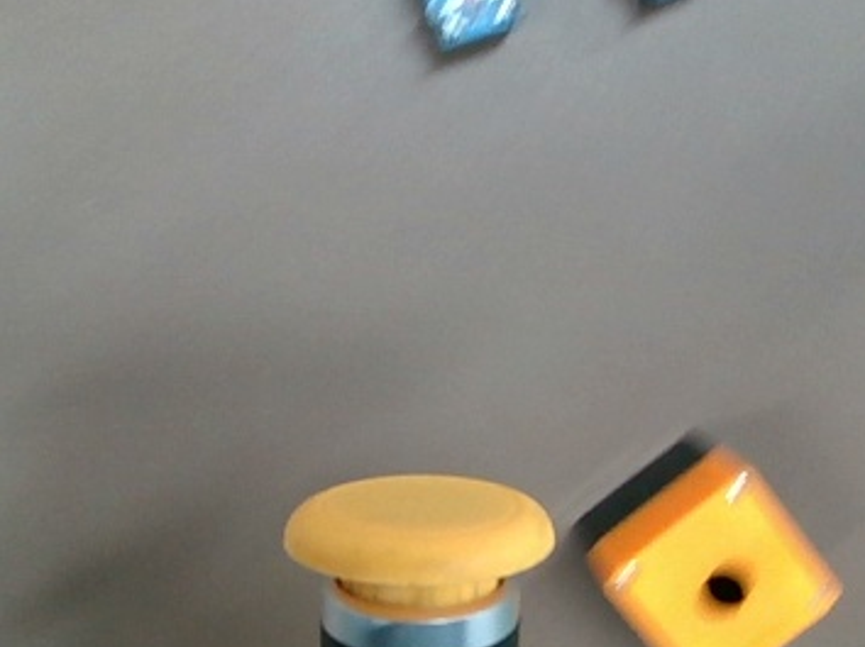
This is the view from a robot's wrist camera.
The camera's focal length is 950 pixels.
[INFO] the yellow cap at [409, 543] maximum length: 0.039 m
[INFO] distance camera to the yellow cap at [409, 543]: 0.128 m
